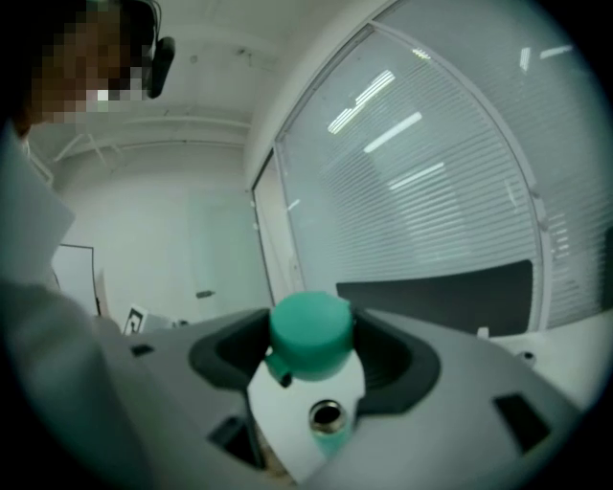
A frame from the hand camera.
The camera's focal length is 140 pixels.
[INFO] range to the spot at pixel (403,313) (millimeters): 480
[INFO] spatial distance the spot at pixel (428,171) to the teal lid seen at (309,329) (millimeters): 600
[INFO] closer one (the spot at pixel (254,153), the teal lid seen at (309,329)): teal lid seen at (309,329)
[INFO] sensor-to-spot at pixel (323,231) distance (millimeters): 871
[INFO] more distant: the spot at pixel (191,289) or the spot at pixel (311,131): spot at pixel (191,289)
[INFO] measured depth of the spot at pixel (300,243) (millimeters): 1084
